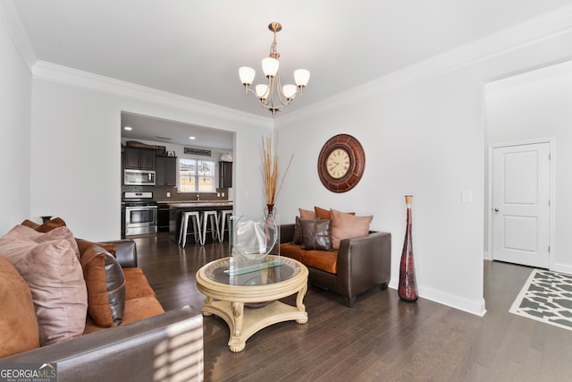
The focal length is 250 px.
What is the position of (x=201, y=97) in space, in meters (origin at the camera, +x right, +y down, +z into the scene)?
(-1.33, -1.47, 4.00)

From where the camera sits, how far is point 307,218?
3.62 meters

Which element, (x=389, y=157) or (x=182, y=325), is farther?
(x=389, y=157)

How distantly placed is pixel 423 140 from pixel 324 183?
1557mm

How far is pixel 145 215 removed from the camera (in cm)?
659

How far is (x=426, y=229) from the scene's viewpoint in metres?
2.88

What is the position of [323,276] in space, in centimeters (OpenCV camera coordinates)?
(42, 95, 282)

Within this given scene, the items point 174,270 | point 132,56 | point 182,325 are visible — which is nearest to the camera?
point 182,325

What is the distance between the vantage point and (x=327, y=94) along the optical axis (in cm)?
379

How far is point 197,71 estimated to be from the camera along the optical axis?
3.11 metres

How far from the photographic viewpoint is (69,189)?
3.15 metres

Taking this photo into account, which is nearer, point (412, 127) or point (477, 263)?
point (477, 263)

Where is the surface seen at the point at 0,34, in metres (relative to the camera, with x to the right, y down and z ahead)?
(-2.22, -1.21, 1.97)

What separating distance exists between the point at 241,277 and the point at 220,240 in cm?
394

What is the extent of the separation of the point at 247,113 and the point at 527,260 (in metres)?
5.31

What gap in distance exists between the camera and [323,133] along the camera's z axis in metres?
4.09

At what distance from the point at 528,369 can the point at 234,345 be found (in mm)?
1994

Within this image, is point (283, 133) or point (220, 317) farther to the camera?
point (283, 133)

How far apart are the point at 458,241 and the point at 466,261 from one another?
21 cm

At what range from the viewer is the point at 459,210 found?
263 centimetres

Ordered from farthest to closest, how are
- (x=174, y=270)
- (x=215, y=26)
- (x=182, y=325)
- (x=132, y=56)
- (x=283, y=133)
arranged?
(x=283, y=133) > (x=174, y=270) > (x=132, y=56) > (x=215, y=26) > (x=182, y=325)

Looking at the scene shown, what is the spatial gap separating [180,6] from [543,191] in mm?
5404

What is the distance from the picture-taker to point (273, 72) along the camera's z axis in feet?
6.92
